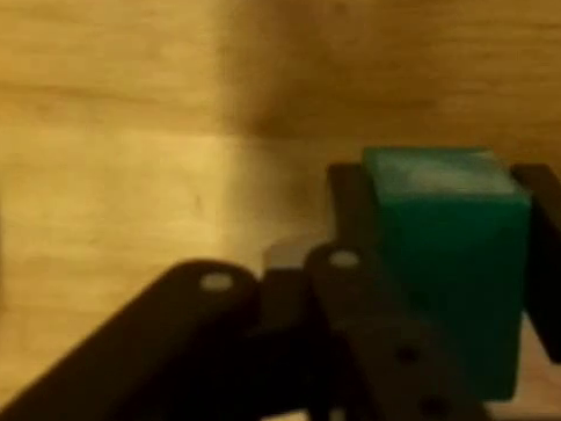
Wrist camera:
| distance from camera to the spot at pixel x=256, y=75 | 21 cm |
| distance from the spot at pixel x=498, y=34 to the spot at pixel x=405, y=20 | 2 cm |
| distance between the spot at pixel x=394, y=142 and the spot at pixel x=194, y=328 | 12 cm |
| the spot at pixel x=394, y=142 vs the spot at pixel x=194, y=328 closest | The spot at pixel x=194, y=328 |
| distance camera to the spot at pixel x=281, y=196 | 22 cm |
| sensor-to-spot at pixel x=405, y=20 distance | 21 cm |
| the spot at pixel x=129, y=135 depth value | 22 cm |
